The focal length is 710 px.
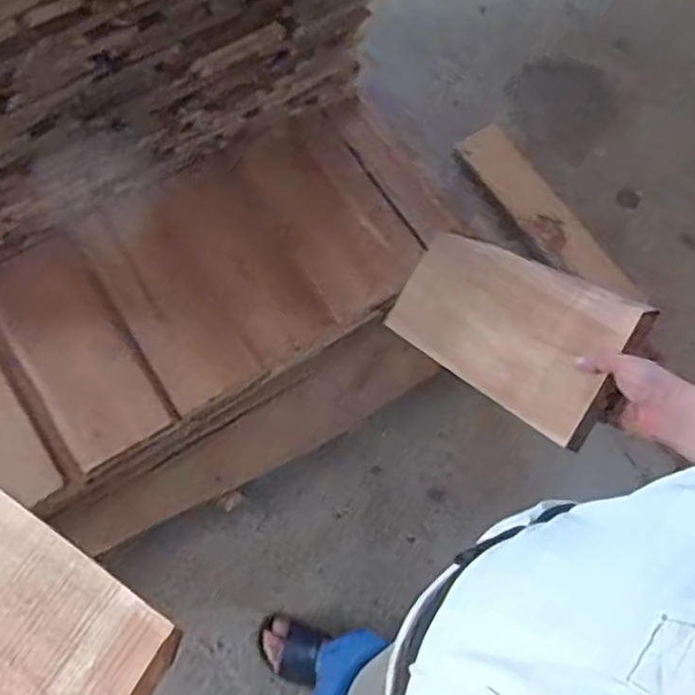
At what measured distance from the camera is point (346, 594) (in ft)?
4.873

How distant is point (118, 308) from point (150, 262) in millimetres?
114

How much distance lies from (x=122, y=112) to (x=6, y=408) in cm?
60.0

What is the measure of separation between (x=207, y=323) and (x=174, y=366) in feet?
0.355

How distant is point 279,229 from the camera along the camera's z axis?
149.4 cm

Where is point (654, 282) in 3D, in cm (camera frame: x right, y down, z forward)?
(91.7, -19.5, 211.0)

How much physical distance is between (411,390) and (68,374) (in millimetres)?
700

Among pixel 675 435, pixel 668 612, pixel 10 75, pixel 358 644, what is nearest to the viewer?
pixel 668 612

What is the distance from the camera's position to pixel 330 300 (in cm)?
150.4

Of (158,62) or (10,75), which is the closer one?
(10,75)

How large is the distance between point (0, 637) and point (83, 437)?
0.843m

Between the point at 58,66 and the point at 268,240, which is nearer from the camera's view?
the point at 58,66

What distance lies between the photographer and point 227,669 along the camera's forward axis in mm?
1418

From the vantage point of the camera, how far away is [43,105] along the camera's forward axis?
1194 millimetres

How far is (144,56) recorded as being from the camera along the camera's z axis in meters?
1.246

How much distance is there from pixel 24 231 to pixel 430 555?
3.521 feet

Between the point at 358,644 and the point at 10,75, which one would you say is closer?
the point at 10,75

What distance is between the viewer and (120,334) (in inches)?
55.46

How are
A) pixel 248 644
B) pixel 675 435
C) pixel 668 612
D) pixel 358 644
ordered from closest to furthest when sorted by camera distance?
pixel 668 612
pixel 675 435
pixel 358 644
pixel 248 644

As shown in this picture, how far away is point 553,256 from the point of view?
72.28 inches

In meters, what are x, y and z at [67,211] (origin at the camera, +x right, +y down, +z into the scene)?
(-0.562, -0.272, 1.418)

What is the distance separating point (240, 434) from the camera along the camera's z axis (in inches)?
58.09

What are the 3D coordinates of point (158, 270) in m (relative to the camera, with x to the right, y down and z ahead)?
(-0.382, -0.155, 1.429)
